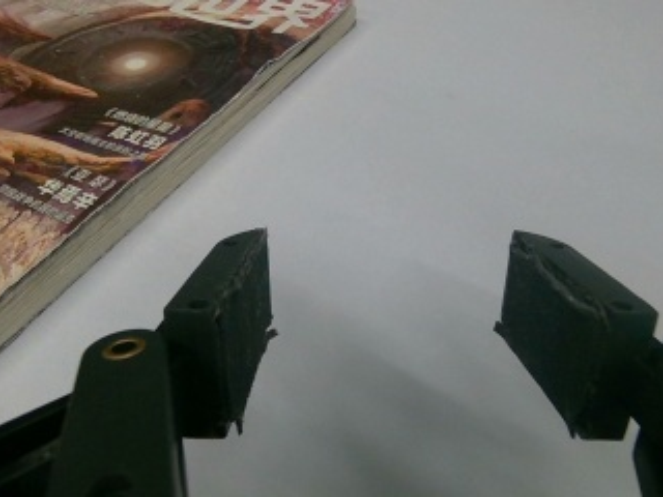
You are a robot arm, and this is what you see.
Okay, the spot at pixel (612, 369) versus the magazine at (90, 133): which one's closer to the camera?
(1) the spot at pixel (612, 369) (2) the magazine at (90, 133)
(1)
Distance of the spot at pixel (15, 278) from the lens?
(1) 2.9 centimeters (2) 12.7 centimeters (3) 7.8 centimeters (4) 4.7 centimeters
(2)
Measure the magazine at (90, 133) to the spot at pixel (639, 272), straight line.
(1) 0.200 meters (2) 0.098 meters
(1)
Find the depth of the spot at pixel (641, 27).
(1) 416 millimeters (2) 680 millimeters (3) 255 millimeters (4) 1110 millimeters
(3)
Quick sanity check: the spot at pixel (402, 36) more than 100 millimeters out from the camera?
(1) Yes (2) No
(1)
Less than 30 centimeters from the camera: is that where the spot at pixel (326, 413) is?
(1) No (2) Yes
(2)
